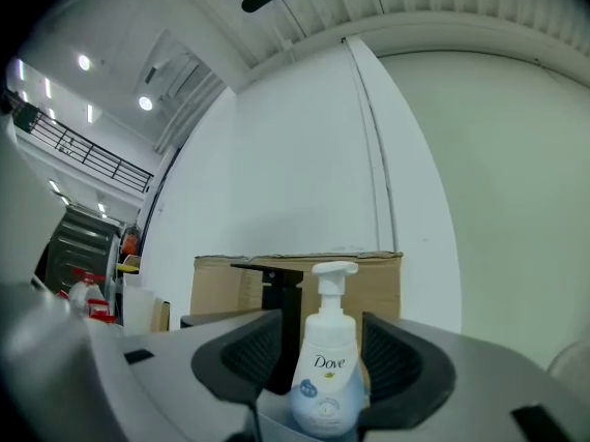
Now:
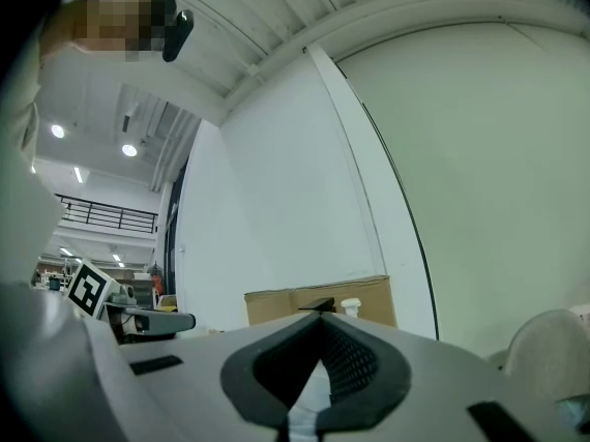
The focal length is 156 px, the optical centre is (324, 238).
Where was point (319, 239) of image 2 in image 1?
[305, 197]
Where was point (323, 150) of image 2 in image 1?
[338, 110]
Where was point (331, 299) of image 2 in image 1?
[298, 274]
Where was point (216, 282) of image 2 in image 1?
[178, 243]
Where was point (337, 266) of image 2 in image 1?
[322, 234]
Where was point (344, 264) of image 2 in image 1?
[332, 233]
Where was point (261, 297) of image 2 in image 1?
[211, 264]
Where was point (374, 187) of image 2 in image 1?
[394, 140]
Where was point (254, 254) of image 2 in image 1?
[223, 212]
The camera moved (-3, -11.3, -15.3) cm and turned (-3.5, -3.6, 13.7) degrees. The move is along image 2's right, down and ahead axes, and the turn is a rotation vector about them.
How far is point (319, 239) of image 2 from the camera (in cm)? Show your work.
Match in image 1: (305, 197)
Lens distortion: small
Corrected for the turn = (305, 197) rotated by (3.5, 3.6, -13.7) degrees = (304, 192)
Disparity in y = 192 − 239 = -47 px
Pixels from centre = 192 − 238 = -46 px
Depth = (focal length × move down − pixels from centre × move ahead) ÷ disparity = (156 × (-11.3) − (-46) × (-15.3)) ÷ (-47) = (-1762.8 − 703.8) ÷ (-47) = -2466.6 ÷ (-47) = 52.5 cm
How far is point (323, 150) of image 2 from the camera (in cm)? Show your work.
Match in image 1: (338, 110)
Lens distortion: too large to triangulate
Depth ≈ 55.6 cm
